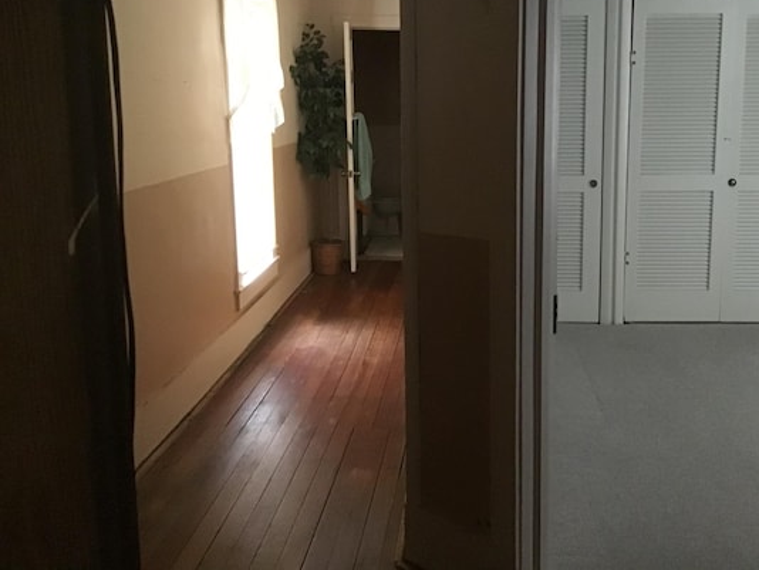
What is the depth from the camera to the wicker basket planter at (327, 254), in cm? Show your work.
Opposite edges: (327, 238), (327, 275)
Real size across the view: about 30.6 cm
Apparent size = 275 - 238 = 37 px
Focal length: about 710 px
Depth = focal length * real size / apparent size = 710 * 30.6 / 37 = 587.2 cm
